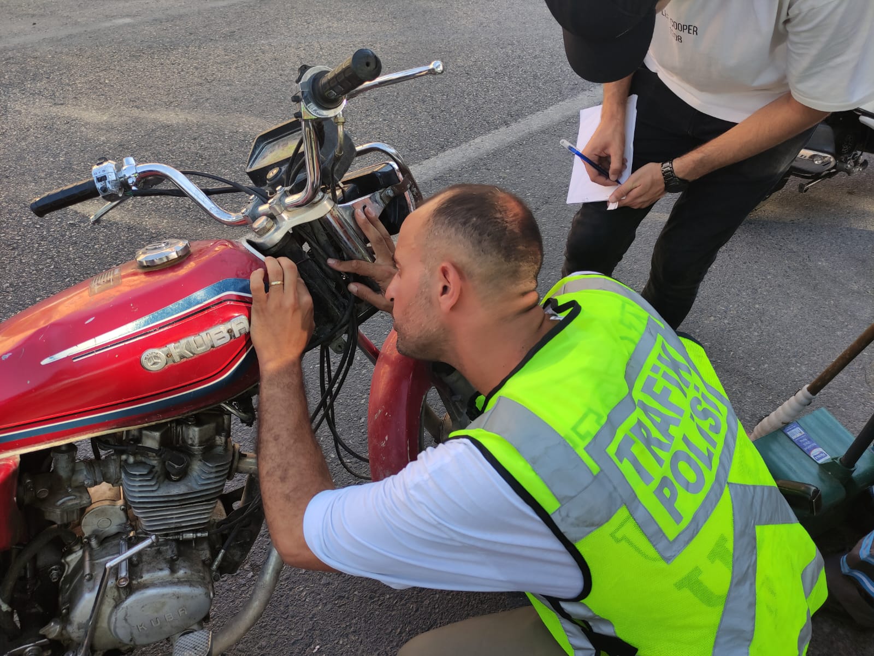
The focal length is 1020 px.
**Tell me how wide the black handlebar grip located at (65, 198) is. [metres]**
0.03 m

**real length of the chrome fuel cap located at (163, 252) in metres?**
0.08 m

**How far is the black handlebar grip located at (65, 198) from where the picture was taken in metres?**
1.39 m

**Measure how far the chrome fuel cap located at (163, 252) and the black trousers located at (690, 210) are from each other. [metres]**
1.03 m

